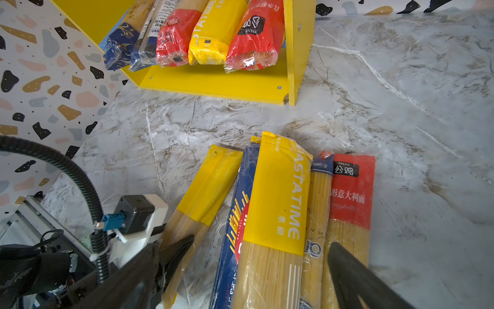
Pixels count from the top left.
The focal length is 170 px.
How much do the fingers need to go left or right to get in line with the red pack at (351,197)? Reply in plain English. Roughly 6.3 inches right.
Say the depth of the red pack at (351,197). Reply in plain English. Depth: 9.9 inches.
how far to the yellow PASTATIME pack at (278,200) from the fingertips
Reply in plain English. About 5.8 inches from the yellow PASTATIME pack at (278,200).
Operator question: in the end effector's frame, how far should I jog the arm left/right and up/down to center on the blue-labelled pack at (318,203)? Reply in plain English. In the gripper frame, pointing the fingers straight at the blue-labelled pack at (318,203) calls for a shift of 4.3 inches right and 3.4 inches down.
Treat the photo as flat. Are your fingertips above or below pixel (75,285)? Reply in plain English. In the photo, the fingertips are above pixel (75,285).
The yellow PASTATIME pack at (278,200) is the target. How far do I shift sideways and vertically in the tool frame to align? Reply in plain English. The in-plane displacement from the gripper axis to the yellow PASTATIME pack at (278,200) amounts to 1.9 inches right and 2.8 inches down.
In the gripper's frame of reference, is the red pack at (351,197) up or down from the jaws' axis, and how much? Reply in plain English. For the arm to point straight at the red pack at (351,197), its up/down shift in the gripper's frame is 3.2 inches down.
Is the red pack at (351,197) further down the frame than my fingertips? No.
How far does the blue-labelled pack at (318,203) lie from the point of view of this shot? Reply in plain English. Looks like 9.8 inches.
